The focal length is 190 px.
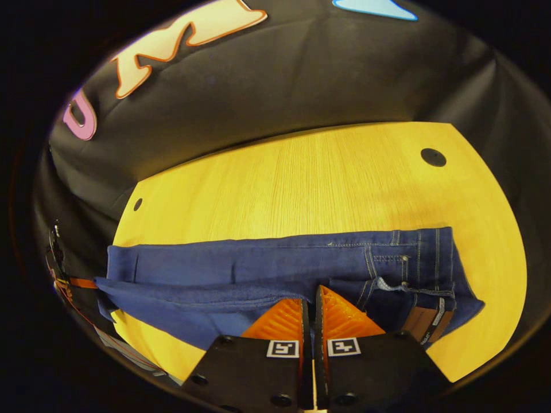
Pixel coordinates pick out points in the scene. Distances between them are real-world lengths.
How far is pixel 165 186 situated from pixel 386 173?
1.942 ft

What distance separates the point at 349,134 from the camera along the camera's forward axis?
0.372 meters

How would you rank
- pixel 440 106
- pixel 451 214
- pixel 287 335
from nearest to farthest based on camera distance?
pixel 287 335 → pixel 451 214 → pixel 440 106

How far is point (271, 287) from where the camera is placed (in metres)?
0.202

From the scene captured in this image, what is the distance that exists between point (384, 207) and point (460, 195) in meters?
0.163

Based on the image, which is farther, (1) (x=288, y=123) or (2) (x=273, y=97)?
(1) (x=288, y=123)

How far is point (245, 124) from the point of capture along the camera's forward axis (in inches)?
14.95

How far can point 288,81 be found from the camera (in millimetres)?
274

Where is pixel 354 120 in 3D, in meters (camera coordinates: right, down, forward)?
(0.171, -0.228, 0.359)

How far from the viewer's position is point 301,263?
22.8 cm

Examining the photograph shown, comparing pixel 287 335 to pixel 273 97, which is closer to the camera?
pixel 287 335

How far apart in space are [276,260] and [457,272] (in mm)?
250

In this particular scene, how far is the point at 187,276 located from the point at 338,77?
0.477m

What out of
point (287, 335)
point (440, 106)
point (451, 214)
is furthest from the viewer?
point (440, 106)

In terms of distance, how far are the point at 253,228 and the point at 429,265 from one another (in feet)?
0.900

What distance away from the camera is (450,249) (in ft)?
0.516

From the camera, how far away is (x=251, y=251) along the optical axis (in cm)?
26.9

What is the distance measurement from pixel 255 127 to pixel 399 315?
463mm

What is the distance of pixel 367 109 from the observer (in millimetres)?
320

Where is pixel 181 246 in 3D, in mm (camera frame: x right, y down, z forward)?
(-187, 86, 323)

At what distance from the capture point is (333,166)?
1.095 ft

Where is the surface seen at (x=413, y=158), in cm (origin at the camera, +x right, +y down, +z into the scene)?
(26.7, -11.4, 28.2)
